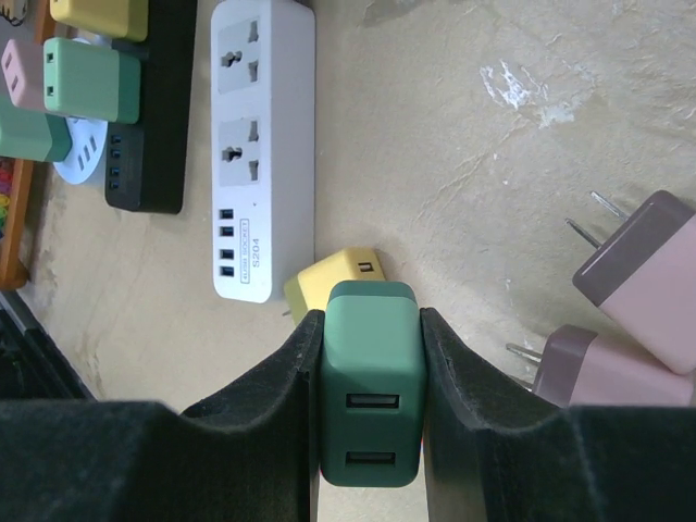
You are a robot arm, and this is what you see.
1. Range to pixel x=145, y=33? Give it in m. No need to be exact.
0.30m
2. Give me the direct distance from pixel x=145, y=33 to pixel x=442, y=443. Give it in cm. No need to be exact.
31cm
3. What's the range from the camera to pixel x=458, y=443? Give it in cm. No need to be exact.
6cm
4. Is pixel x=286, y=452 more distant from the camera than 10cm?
no
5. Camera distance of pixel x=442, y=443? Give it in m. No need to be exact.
0.08m
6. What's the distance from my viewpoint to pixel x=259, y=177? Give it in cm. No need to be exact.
24cm
